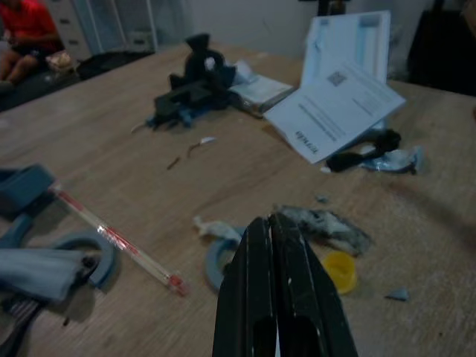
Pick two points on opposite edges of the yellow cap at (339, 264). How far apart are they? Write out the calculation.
Real size ≈ 3.1 cm
Opposite edges: (332, 252), (353, 288)
Size in the image = sqrt((353 - 332)^2 + (288 - 252)^2) = 42 px
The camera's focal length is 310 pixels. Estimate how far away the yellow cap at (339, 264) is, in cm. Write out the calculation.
Distance from the camera = focal length * real size / size in the image = 310 * 3.1 / 42 = 22.9 cm
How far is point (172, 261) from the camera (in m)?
0.266
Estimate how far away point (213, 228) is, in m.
0.272
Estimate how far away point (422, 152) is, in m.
0.348
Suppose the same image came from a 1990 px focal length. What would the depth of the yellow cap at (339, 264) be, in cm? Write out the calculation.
Distance from the camera = focal length * real size / size in the image = 1990 * 3.1 / 42 = 146.9 cm
